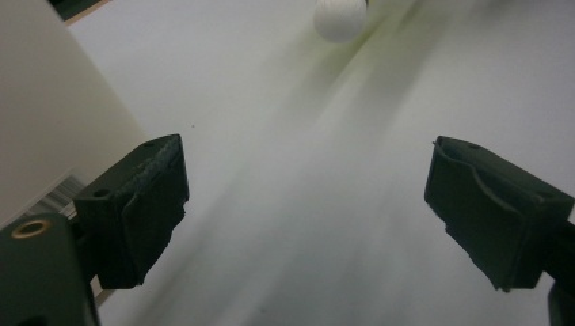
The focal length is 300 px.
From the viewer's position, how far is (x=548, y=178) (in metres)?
0.128

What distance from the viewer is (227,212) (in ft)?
0.489

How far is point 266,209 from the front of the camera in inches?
5.73

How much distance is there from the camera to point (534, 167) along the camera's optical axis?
132mm

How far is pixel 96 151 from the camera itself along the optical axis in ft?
0.342

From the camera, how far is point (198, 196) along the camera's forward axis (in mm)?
159

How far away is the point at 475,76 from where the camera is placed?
175 mm

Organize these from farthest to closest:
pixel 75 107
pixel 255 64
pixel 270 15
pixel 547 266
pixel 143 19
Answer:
1. pixel 143 19
2. pixel 270 15
3. pixel 255 64
4. pixel 75 107
5. pixel 547 266

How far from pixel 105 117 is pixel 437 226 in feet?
0.455

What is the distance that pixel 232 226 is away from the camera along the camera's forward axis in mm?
144

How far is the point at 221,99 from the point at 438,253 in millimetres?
162

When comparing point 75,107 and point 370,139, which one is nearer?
point 75,107

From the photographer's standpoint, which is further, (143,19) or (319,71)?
(143,19)

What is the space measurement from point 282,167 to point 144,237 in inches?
3.67

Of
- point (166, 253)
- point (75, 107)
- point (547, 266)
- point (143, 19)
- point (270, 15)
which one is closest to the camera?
point (547, 266)

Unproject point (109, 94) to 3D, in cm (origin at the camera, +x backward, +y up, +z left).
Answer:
(-10.9, 2.6, 6.7)

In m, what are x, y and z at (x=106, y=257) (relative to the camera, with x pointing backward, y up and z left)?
(-0.068, -0.022, 0.042)

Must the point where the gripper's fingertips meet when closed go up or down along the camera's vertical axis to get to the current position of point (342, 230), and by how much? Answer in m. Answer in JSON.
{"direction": "down", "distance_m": 0.028}

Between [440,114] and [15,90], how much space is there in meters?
0.179

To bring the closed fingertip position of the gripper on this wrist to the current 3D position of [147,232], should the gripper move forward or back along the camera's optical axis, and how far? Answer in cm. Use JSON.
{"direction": "back", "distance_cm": 3.5}

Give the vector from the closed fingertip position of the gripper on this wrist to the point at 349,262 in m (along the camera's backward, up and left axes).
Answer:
(-0.011, -0.039, -0.016)

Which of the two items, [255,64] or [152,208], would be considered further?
[255,64]

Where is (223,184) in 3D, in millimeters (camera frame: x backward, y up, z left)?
(-161, -11, 35)

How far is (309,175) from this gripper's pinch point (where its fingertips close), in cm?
4.2

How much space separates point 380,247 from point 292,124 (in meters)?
0.089

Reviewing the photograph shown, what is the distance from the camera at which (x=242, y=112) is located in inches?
7.71
